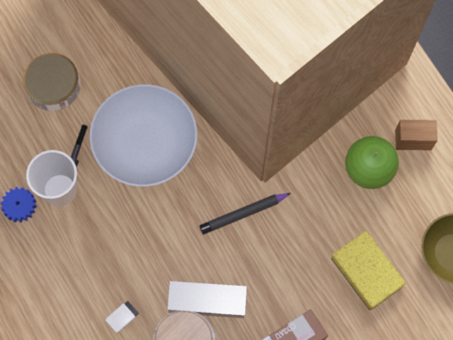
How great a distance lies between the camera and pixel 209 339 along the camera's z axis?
1415 millimetres

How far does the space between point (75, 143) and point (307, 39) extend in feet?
1.687

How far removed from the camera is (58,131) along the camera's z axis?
1.622m

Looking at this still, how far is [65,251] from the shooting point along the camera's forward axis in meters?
1.569

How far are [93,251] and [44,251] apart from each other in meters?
0.073

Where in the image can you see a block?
[207, 299]

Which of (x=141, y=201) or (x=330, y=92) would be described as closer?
(x=330, y=92)

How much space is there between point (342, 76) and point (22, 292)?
565 millimetres

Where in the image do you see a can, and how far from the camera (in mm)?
(52,81), 1608 mm

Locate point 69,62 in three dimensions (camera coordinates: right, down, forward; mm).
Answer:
(-241, -164, 1617)

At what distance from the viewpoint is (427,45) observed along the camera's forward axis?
7.996 ft

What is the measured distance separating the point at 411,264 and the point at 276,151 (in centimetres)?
27.6

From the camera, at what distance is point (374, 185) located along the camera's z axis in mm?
1552

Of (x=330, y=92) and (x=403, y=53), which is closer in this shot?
(x=330, y=92)

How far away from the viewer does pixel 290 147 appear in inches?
60.15

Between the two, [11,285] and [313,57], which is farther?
[11,285]

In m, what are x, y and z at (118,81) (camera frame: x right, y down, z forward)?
(-0.168, -0.138, 1.646)

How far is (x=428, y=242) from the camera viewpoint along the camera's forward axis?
1.561 meters

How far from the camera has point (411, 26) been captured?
57.54 inches
